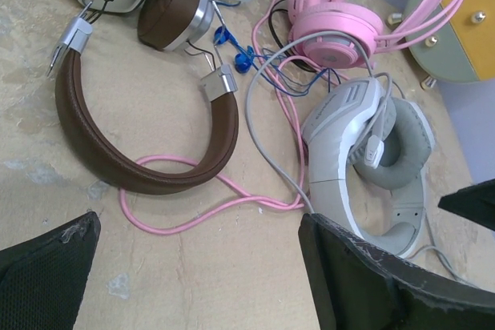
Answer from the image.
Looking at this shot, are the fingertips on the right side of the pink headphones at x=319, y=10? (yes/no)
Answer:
No
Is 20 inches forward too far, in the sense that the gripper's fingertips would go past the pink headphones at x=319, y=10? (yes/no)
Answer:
Yes
